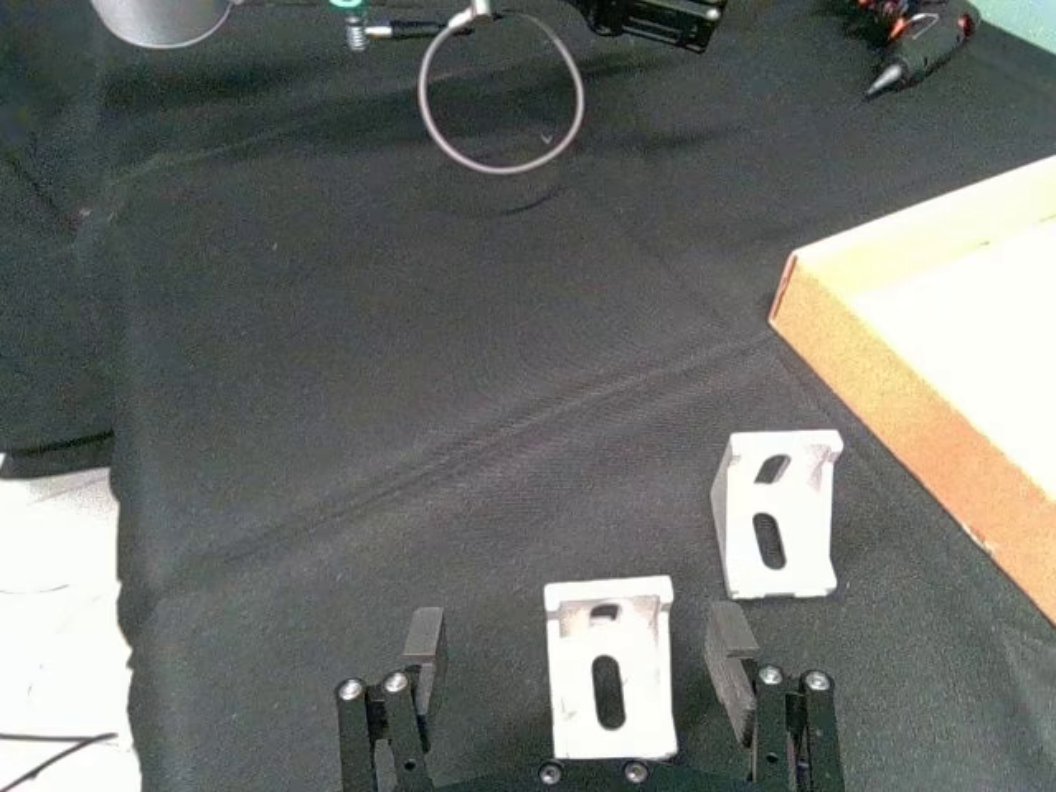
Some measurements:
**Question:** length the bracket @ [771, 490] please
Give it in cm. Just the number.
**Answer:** 5.4

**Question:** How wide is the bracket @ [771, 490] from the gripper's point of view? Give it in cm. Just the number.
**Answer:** 3.8

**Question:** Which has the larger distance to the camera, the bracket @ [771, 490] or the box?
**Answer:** box

